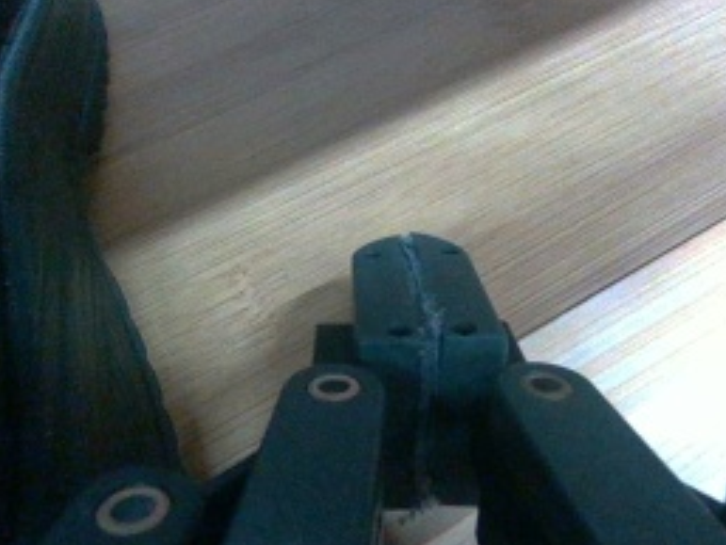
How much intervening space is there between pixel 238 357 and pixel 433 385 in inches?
1.94

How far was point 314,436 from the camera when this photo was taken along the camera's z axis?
0.063 m

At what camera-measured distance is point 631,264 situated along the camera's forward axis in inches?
4.75

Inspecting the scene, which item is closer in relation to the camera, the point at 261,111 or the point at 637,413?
the point at 637,413

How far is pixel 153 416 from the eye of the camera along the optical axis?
0.105 meters

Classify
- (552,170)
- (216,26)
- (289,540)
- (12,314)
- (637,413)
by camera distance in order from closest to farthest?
(289,540)
(12,314)
(637,413)
(552,170)
(216,26)

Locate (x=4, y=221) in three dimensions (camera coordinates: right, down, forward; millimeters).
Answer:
(-54, -8, 90)

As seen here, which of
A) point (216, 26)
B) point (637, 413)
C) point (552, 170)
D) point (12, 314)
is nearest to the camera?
point (12, 314)

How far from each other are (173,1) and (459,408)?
0.471ft

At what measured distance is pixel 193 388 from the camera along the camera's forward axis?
0.113 metres

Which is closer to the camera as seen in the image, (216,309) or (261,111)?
(216,309)

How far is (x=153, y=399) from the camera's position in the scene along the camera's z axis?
11.0 centimetres

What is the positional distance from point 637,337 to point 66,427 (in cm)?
9.6

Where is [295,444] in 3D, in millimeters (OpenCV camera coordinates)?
(-7, 17, 62)

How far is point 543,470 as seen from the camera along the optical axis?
6.0 cm

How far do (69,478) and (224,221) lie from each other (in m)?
0.069

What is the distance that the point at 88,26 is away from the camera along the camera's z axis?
0.483 feet

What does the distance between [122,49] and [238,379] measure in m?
0.101

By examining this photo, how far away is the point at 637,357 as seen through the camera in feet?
0.368

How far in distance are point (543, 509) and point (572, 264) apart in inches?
2.77

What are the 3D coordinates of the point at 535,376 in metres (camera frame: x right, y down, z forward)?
(0.021, 0.013, 0.074)

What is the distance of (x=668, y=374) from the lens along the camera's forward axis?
0.363ft
